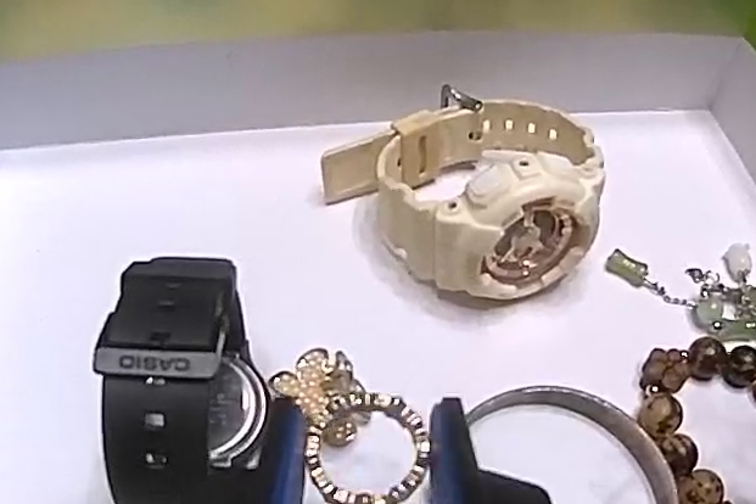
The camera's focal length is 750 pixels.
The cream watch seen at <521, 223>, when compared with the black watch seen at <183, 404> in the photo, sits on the right.
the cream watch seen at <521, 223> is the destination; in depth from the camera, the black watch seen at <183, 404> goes farther
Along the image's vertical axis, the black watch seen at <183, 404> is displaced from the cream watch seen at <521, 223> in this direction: down.
